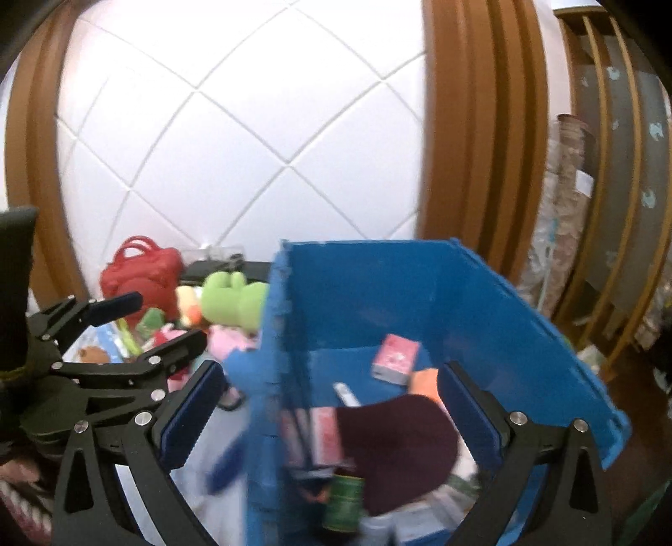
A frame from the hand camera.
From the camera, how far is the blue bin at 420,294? About 62.2 cm
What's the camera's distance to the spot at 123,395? About 8.4 cm
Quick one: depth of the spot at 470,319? About 47.4 cm
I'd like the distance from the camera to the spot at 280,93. About 61.2 cm
